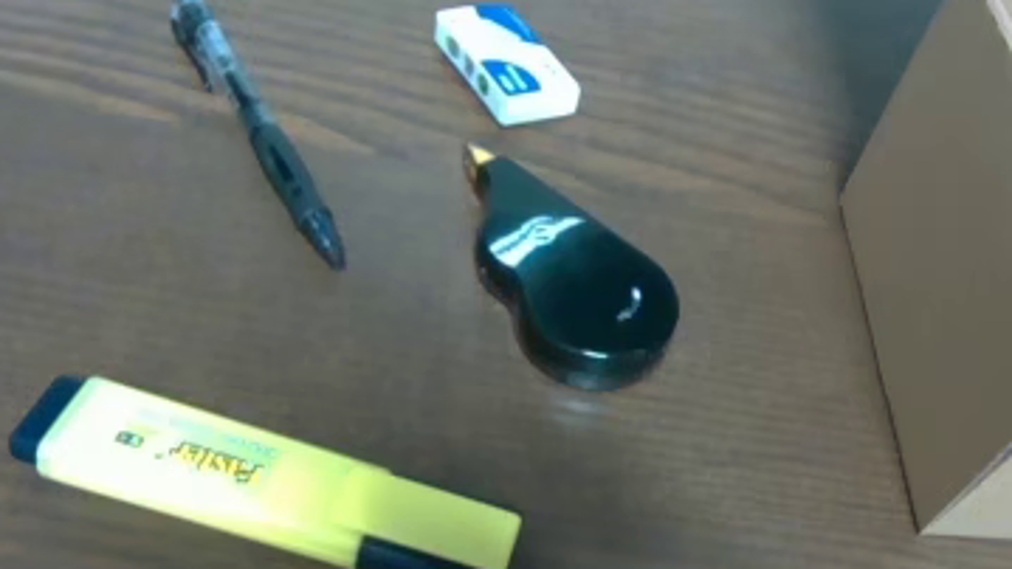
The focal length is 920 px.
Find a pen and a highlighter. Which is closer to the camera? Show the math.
Pen: at (198, 29), depth ~ 30.7 cm
Highlighter: at (108, 438), depth ~ 20.6 cm
Compare the depths: 20.6 < 30.7
Closer to the camera: highlighter
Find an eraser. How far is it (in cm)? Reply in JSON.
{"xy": [517, 77], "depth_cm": 31.5}
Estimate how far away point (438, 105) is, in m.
0.322
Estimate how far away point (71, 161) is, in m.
0.270
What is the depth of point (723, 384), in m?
0.272
